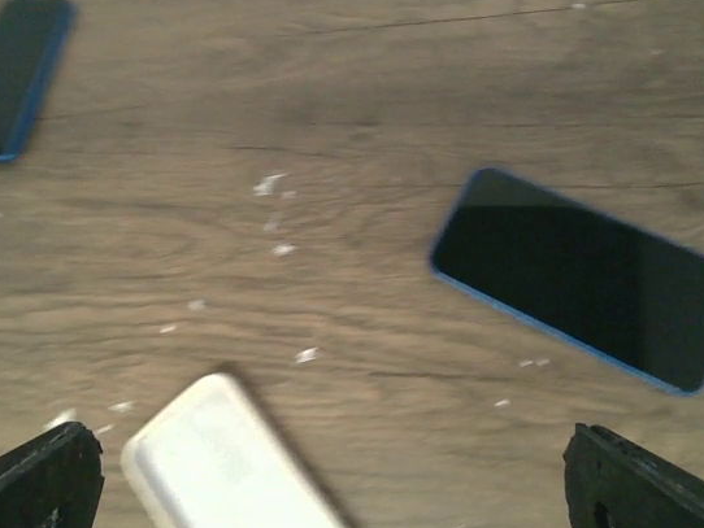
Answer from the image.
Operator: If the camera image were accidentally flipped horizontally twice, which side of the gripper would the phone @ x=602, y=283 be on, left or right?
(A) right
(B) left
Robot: A
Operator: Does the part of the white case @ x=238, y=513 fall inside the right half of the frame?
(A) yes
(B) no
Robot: B
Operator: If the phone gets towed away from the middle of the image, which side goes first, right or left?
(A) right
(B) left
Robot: A
